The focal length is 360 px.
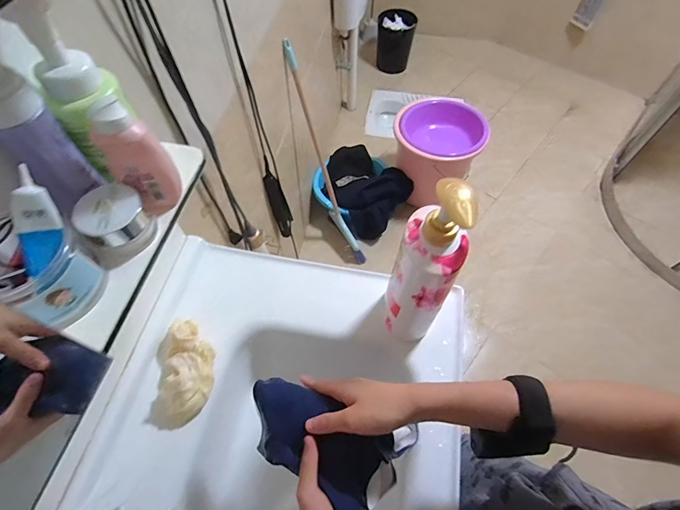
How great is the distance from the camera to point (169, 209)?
36.8cm

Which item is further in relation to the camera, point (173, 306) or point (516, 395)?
point (173, 306)

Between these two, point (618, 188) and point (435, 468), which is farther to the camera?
point (618, 188)

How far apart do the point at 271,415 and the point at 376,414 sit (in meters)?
0.126

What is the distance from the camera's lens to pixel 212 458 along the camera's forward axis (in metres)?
0.518

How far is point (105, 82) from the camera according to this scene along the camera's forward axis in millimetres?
321

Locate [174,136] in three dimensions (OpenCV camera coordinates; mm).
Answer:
(-249, -177, 540)

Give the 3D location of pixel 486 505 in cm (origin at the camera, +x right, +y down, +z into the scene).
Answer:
(20.7, 35.5, 51.0)

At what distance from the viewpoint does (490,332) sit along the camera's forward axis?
1430 mm

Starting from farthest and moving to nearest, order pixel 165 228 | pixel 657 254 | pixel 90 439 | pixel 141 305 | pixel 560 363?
pixel 657 254 > pixel 560 363 > pixel 141 305 > pixel 90 439 > pixel 165 228

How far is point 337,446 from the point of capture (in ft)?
1.231

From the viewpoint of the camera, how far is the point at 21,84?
265 mm

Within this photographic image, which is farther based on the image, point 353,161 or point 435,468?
point 353,161

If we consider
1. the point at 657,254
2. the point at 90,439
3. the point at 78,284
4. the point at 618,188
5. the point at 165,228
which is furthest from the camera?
the point at 618,188

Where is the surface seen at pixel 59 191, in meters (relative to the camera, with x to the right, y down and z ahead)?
(-0.252, -0.057, 0.324)

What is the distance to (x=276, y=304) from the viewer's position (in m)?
0.601

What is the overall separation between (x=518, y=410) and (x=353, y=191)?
1.282m

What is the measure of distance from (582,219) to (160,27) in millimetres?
1857

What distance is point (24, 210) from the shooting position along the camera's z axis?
0.263 m

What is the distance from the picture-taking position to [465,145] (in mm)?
1521

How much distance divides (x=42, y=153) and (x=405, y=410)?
0.382 meters

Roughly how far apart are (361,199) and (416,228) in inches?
46.04

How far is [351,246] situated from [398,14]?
1.545 metres
